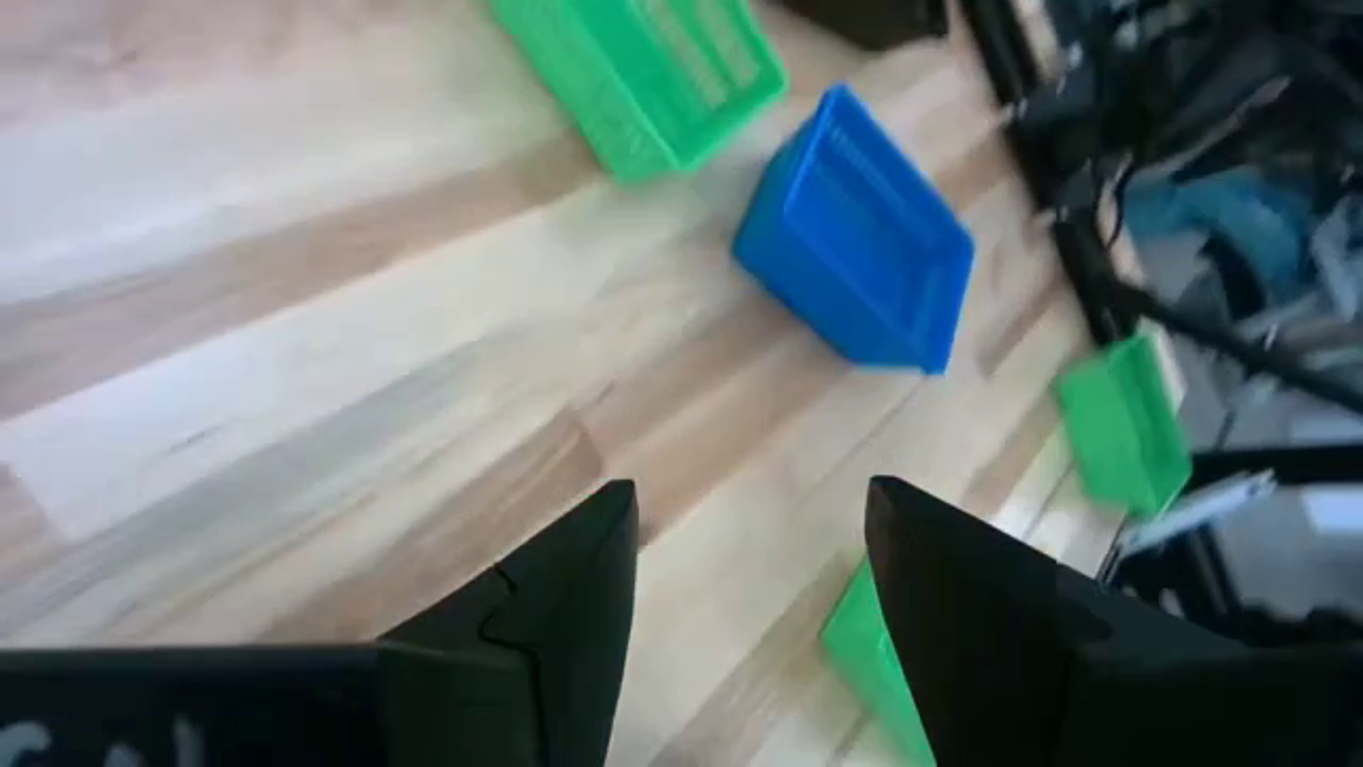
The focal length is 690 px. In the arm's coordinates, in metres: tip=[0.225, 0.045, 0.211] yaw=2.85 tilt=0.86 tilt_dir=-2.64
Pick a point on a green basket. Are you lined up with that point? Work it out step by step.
Green basket: pixel (661, 67)
Where the gripper would land if it went straight down: (372, 531)
Offset right in the image ≈ 0.131 m
Offset up in the image ≈ 0.268 m
Image right, in the arm's axes = (cos(yaw), sin(yaw)) = (cos(2.85), sin(2.85)) = (-0.958, 0.287)
Image up, in the arm's axes = (-sin(yaw), cos(yaw)) = (-0.287, -0.958)
Move = offset right * image right + offset up * image up = 0.131 * (-0.958, 0.287) + 0.268 * (-0.287, -0.958) = (-0.202, -0.219) m
Target = tip + move = (0.225, 0.045) + (-0.202, -0.219) = (0.023, -0.174) m
Length of the move = sqrt((-0.202)^2 + (-0.219)^2) = 0.298 m
Lined up (within 0.02 m)? 0.298 >= 0.02, so no
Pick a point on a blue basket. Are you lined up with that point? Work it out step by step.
Blue basket: pixel (855, 243)
Where the gripper would land if it went straight down: (372, 531)
Offset right in the image ≈ 0.289 m
Offset up in the image ≈ 0.196 m
Image right, in the arm's axes = (cos(yaw), sin(yaw)) = (cos(2.85), sin(2.85)) = (-0.958, 0.287)
Image up, in the arm's axes = (-sin(yaw), cos(yaw)) = (-0.287, -0.958)
Move = offset right * image right + offset up * image up = 0.289 * (-0.958, 0.287) + 0.196 * (-0.287, -0.958) = (-0.333, -0.105) m
Target = tip + move = (0.225, 0.045) + (-0.333, -0.105) = (-0.108, -0.060) m
Length of the move = sqrt((-0.333)^2 + (-0.105)^2) = 0.349 m
Lined up (within 0.02 m)? 0.349 >= 0.02, so no
